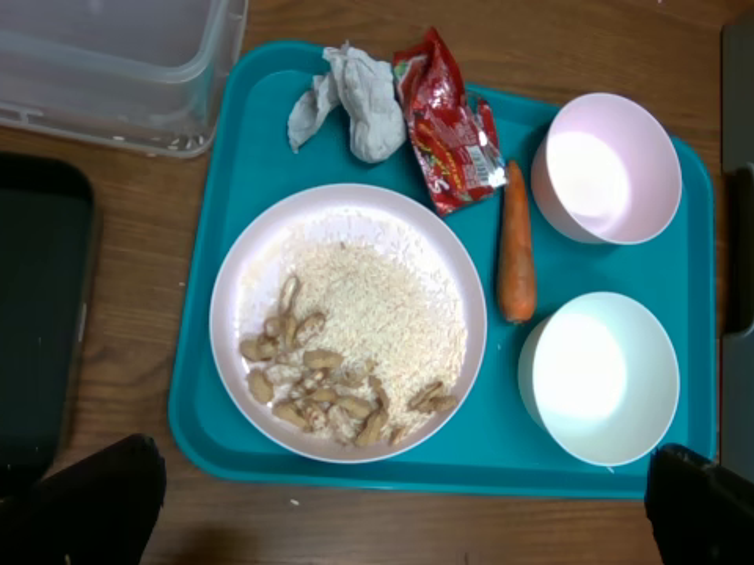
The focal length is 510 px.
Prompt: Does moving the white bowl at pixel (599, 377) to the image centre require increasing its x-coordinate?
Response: No

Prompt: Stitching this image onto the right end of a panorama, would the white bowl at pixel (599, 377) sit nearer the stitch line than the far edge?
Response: No

